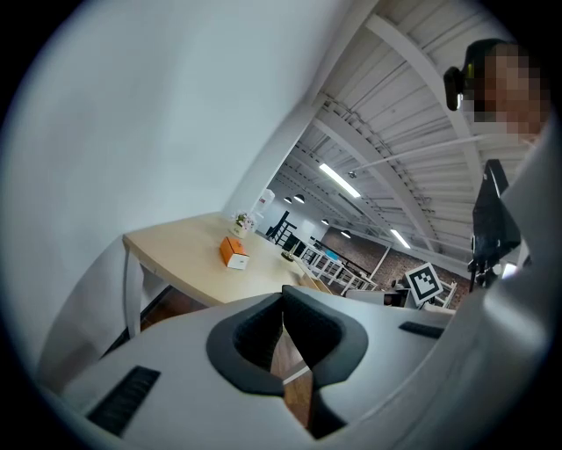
- Is the surface at column 169, row 301 farther from the camera than the surface at column 225, row 291, or is it the other way around?
- The surface at column 169, row 301, I'd say.
- I want to know how far the surface at column 243, row 195 is from the surface at column 375, row 198. Roughly is fine.
- Around 382 cm.
- When you look at this picture and think about how far things are from the camera, which would you say is nearer, the surface at column 321, row 286 or the surface at column 266, row 288?
- The surface at column 266, row 288 is closer to the camera.
- Now find how far the surface at column 169, row 301 is from the surface at column 321, row 286. Roughly is fine.
- About 121 cm apart.
- Please tell me the depth of the surface at column 243, row 195 as seen from the camera. Roughly is fine.
- The camera is 155 cm from the surface at column 243, row 195.
